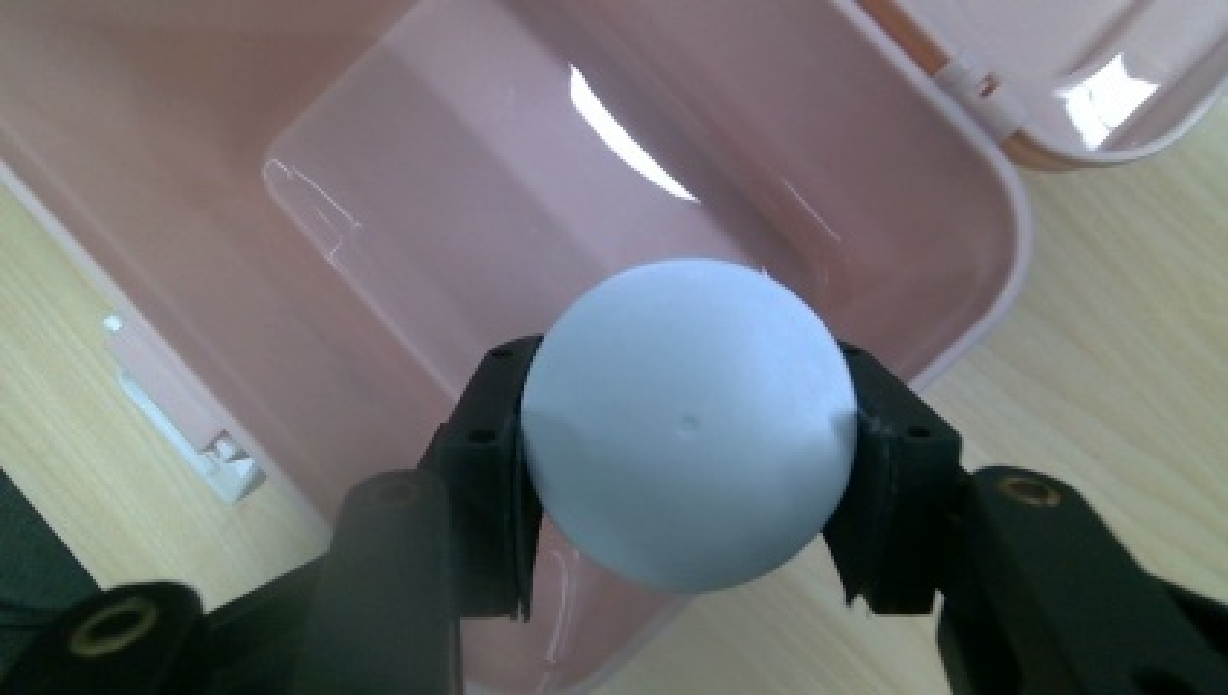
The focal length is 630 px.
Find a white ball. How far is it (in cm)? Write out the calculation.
Position in the image: (687, 406)
Opposite edges: (522, 425), (855, 425)
Size in pixels = 855 - 522 = 333 px
Actual size ≈ 4.3 cm
Distance = focal length · actual size / size in pixels = 630 · 4.3 / 333 = 8.1 cm
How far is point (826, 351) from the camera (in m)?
0.083
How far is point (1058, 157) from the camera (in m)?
0.133
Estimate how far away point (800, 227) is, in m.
0.248
